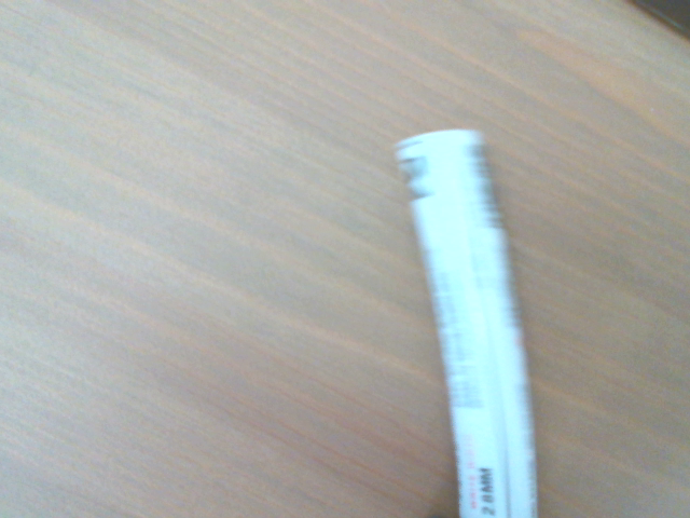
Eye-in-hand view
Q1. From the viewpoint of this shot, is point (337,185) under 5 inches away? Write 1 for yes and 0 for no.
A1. 0

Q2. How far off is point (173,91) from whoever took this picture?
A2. about 6 inches

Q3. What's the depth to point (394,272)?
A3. about 6 inches

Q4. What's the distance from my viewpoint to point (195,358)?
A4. about 6 inches

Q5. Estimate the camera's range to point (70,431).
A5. about 6 inches

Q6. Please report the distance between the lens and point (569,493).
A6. about 6 inches

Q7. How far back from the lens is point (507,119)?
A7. about 6 inches

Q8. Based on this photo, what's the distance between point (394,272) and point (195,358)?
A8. about 2 inches

